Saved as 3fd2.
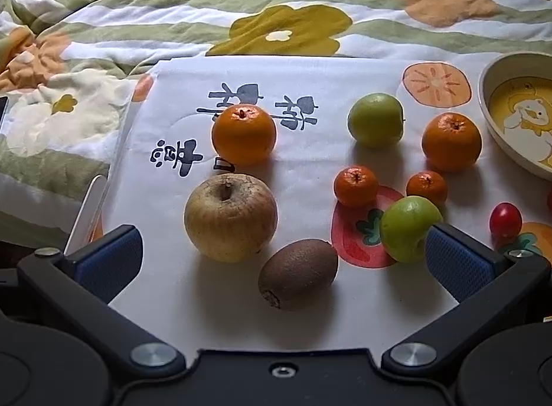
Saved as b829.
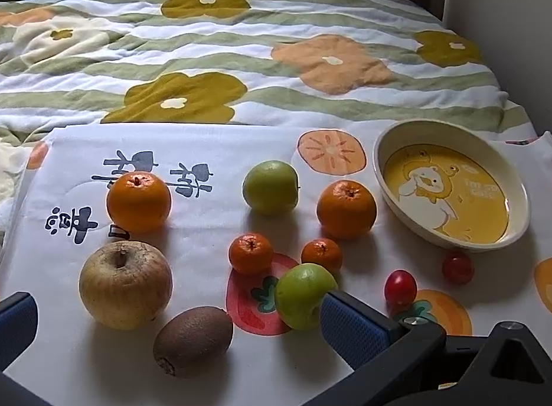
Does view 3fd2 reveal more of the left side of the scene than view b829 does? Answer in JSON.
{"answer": "yes"}
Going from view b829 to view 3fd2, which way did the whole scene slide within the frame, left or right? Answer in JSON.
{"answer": "right"}
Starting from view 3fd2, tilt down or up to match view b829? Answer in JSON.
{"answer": "up"}
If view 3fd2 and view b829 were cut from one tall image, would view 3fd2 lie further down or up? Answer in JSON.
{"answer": "down"}
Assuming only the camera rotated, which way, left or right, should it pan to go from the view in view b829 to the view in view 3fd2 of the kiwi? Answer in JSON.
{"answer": "left"}
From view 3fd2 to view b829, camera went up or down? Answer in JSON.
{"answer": "up"}
